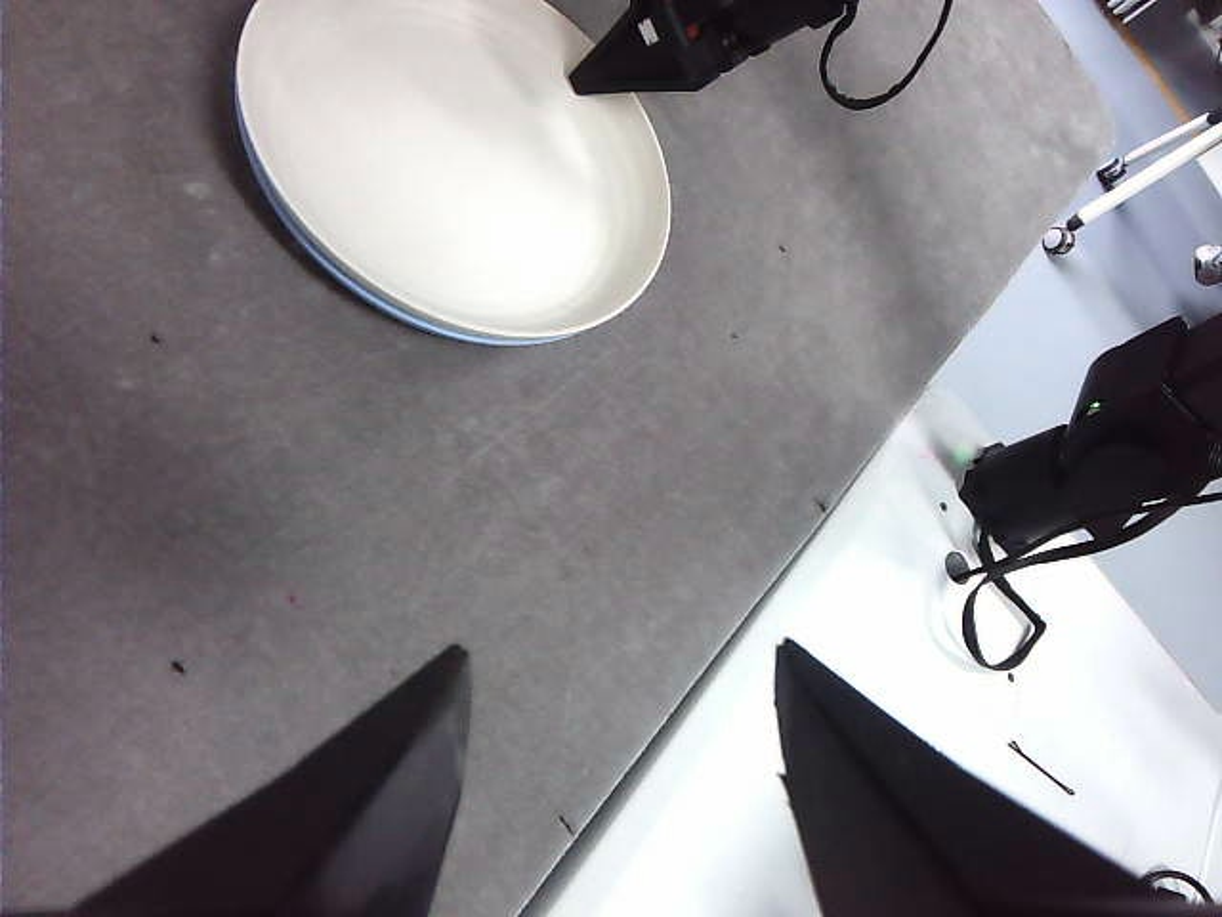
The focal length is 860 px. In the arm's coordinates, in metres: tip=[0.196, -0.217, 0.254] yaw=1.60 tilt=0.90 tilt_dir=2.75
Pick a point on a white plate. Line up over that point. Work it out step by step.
White plate: at (455, 169)
Going straight down, the gripper lands at: (332, 791)
Error right in the picture ≈ 0.015 m
Error up in the picture ≈ 0.281 m
Picture right, in the arm's axes = (cos(yaw), sin(yaw)) = (cos(1.60), sin(1.60)) = (-0.029, 1.000)
Picture up, in the arm's axes = (-sin(yaw), cos(yaw)) = (-1.000, -0.029)
Move = error right × picture right + error up × picture up = 0.015 × (-0.029, 1.000) + 0.281 × (-1.000, -0.029) = (-0.281, 0.007) m
New position = tip + move = (0.196, -0.217) + (-0.281, 0.007) = (-0.085, -0.210) m
Distance to move = √((-0.281)² + 0.007²) = 0.281 m
Lined up already (within 0.02 m)? 0.281 ≥ 0.02, so no
